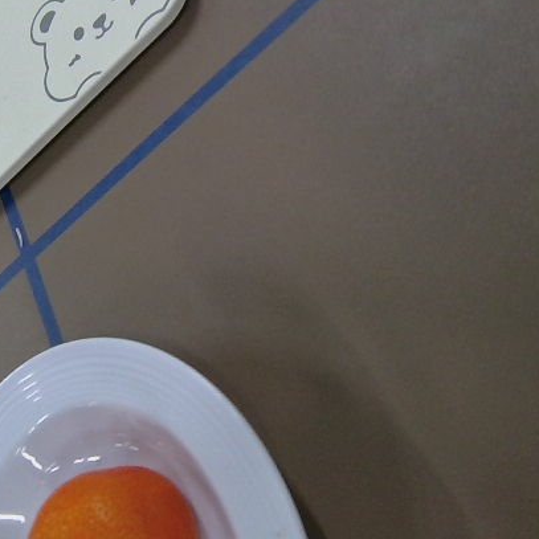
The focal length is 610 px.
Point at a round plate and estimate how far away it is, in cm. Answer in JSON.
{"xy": [94, 403], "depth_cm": 28.6}
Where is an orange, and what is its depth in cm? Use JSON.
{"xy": [125, 502], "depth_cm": 24.8}
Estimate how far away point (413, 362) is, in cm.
24.3
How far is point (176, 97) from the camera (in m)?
0.348
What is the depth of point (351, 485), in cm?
24.5
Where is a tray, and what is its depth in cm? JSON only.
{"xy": [33, 3], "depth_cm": 44.4}
